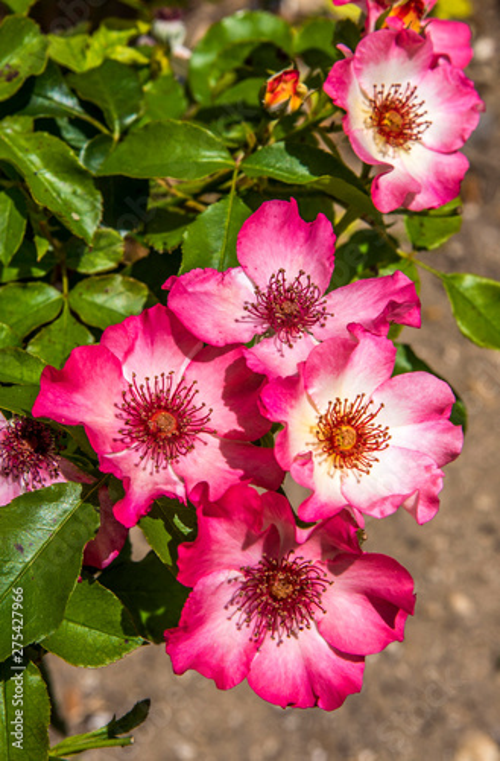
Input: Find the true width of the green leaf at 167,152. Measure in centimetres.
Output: 1.6 cm
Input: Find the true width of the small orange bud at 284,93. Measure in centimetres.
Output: 1.1 cm
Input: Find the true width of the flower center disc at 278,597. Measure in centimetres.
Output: 2.8 cm
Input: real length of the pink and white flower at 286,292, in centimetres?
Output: 6.5 cm
